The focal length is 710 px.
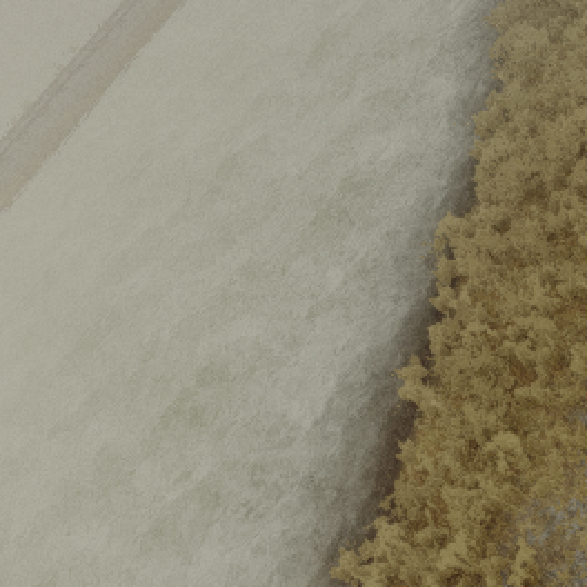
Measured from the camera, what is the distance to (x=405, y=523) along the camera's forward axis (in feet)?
31.0

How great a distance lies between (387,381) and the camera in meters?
11.5

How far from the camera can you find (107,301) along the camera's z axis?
62.2ft

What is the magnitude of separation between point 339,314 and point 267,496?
355cm

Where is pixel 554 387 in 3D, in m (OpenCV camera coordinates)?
(3.37, 1.22, 9.72)

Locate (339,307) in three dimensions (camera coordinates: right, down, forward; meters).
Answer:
(0.79, 0.24, 13.35)

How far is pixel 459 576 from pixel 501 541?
67 centimetres

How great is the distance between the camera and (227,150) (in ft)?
66.0

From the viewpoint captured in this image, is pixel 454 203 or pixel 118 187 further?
pixel 118 187

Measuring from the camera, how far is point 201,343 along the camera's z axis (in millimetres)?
15352

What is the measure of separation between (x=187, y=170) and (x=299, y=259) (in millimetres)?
7295

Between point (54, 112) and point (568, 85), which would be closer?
point (568, 85)

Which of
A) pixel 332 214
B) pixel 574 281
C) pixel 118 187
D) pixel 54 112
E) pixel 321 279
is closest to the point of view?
pixel 574 281

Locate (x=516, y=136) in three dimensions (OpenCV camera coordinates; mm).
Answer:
(3848, -2772, 12780)

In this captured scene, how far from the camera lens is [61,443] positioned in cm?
1623

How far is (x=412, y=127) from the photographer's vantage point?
50.5ft

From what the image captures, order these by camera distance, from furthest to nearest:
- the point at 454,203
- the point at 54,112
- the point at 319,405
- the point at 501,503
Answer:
1. the point at 54,112
2. the point at 454,203
3. the point at 319,405
4. the point at 501,503

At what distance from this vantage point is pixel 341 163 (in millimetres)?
16298

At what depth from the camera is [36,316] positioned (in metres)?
21.1

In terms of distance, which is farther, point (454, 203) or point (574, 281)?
point (454, 203)

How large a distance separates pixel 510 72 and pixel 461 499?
8.23m

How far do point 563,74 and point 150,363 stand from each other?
10182 millimetres
